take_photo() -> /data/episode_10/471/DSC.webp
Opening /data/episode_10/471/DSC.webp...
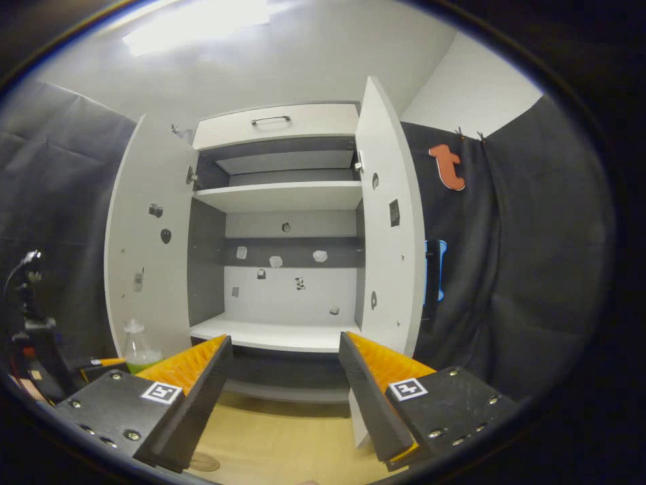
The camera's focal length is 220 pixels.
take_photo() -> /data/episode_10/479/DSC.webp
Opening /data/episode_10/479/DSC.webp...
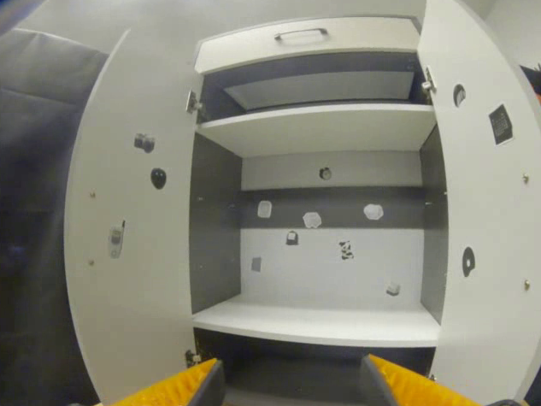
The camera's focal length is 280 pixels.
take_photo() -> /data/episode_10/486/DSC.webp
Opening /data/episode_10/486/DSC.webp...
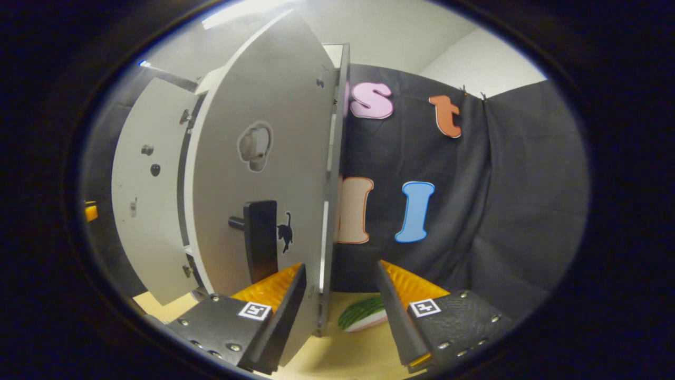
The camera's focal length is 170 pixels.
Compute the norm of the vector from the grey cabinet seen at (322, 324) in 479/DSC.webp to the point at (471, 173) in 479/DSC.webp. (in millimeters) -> Around 440 mm.
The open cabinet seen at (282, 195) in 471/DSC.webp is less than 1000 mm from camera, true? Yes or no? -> Yes.
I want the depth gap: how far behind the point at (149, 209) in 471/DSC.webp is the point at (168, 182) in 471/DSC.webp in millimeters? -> Around 57 mm.
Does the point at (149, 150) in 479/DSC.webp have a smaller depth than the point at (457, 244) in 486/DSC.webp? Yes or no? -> Yes.
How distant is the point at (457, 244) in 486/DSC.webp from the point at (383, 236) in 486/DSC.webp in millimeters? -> Around 449 mm.
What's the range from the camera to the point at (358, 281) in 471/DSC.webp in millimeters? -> Around 716 mm.
